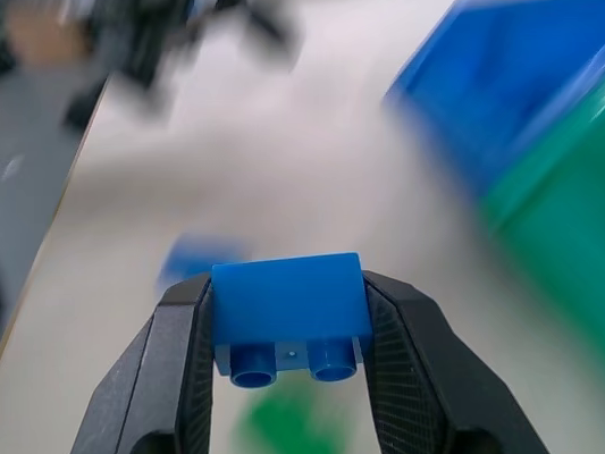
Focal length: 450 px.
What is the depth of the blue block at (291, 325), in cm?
9.7
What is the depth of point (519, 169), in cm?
16.9
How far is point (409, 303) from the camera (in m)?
0.078
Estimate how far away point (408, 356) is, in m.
0.067
